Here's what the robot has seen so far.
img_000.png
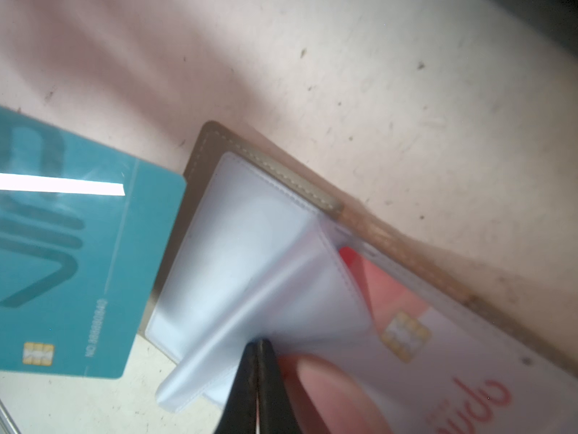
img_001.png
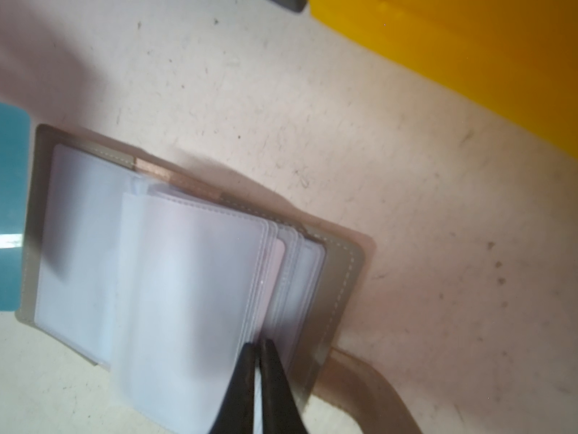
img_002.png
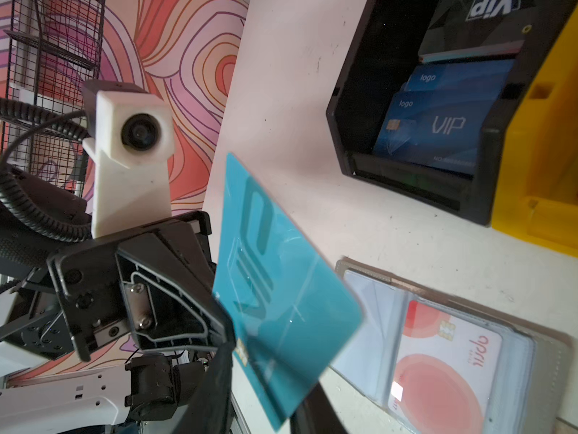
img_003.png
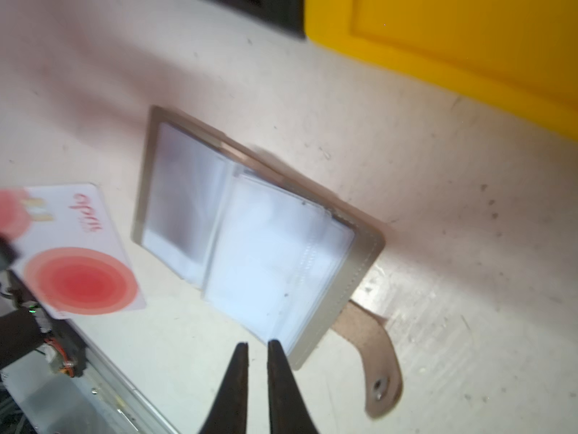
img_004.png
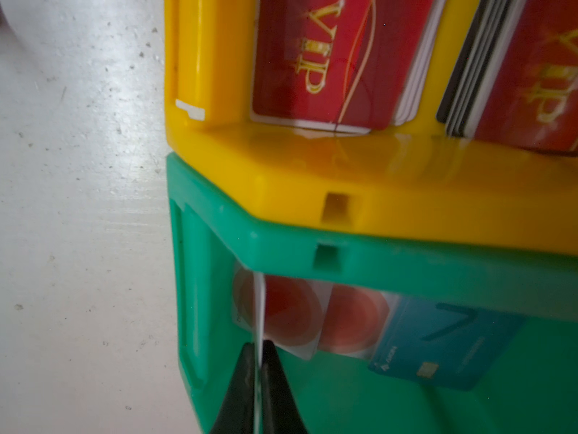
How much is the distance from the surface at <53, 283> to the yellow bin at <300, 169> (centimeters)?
20.7cm.
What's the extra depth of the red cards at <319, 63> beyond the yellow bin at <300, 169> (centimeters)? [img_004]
4.9cm.
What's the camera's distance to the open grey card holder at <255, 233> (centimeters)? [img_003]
13.7cm.
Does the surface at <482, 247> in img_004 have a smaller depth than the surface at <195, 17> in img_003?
Yep.
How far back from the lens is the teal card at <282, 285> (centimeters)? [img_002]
7.5cm.
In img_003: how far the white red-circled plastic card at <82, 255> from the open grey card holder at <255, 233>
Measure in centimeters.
9.0cm.
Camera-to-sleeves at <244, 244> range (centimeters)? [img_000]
9.5cm.
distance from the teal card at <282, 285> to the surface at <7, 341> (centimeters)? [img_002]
26.7cm.
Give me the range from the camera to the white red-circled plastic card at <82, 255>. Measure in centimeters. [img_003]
11.2cm.
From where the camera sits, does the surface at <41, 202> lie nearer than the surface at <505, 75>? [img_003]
Nope.
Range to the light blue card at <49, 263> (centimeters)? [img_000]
6.3cm.
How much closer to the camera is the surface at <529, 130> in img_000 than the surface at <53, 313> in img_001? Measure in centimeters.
4.3cm.
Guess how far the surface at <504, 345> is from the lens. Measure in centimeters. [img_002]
17.0cm.
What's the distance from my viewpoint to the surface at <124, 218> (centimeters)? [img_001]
9.6cm.
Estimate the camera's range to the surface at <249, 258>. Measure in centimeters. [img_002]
8.3cm.
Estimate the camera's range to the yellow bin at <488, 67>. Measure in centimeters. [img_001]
5.1cm.
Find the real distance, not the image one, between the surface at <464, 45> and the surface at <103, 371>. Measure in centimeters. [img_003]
44.0cm.
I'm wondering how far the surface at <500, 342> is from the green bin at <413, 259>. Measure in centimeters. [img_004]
12.6cm.
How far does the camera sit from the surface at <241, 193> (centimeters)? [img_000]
9.3cm.
